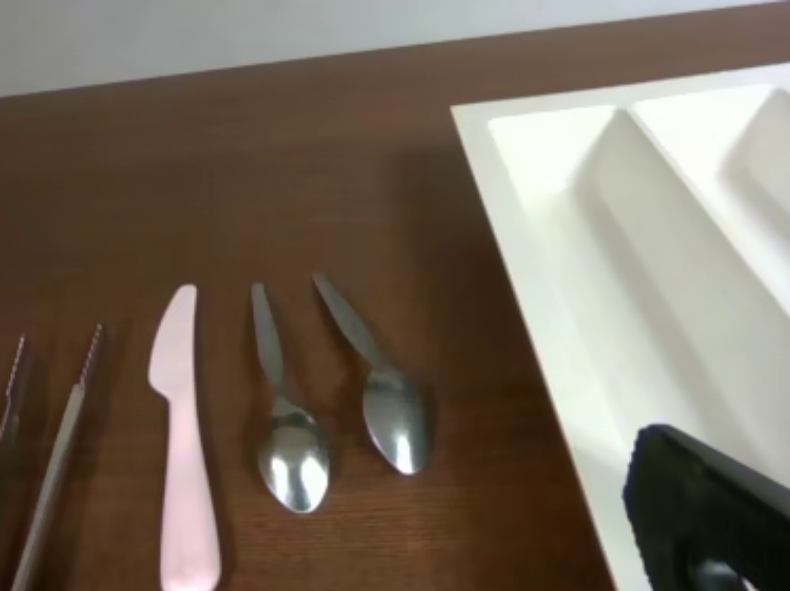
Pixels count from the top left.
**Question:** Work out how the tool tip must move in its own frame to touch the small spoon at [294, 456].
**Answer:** left: 0.5 cm, then down: 12.8 cm, then forward: 13.0 cm

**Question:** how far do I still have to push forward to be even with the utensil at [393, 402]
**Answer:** roughly 15.1 cm

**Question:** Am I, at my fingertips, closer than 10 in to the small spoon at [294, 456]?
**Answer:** yes

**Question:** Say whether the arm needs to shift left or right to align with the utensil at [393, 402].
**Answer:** right

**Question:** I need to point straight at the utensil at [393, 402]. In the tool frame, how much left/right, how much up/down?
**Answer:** right: 3.6 cm, then down: 11.8 cm

